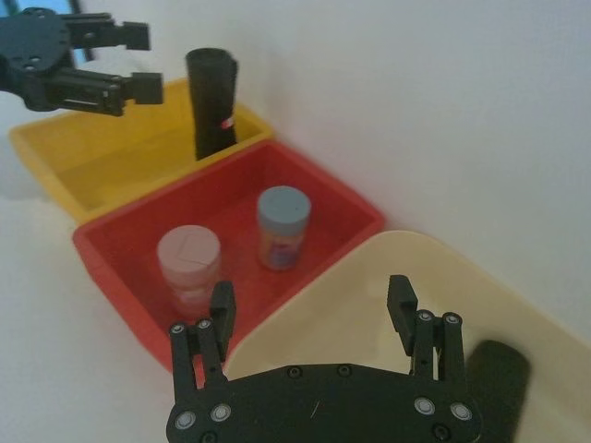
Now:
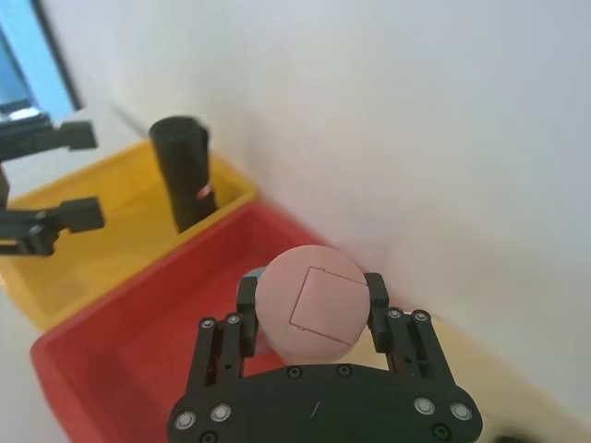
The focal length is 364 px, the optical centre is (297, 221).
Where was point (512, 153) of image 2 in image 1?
[506, 70]
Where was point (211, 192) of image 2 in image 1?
[233, 126]
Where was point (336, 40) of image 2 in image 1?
out of view
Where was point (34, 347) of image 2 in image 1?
[76, 233]
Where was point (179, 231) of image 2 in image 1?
[198, 158]
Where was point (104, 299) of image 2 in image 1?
[136, 202]
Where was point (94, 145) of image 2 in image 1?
[147, 49]
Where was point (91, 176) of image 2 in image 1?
hidden
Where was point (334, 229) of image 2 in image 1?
[343, 162]
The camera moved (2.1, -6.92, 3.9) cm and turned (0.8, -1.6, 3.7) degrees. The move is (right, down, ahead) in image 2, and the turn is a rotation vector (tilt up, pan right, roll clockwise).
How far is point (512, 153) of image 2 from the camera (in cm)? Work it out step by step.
Match in image 1: (506, 70)
Lens distortion: small
Corrected for the turn = (506, 70) rotated by (-0.8, 1.6, -3.7) degrees = (508, 60)
Shift in y = 60 − 153 = -93 px
Pixels from centre = 60 − 221 = -161 px
Depth = (focal length × move down − pixels from centre × move ahead) / shift = (364 × (-6.92) − (-161) × 3.9) / (-93) = (-2518.88 − (-627.9)) / (-93) = -1890.98 / (-93) = 20.3 cm
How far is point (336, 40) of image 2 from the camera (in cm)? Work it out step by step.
Match in image 1: out of view, so can't triangulate
Estimated depth ≈ 24.2 cm
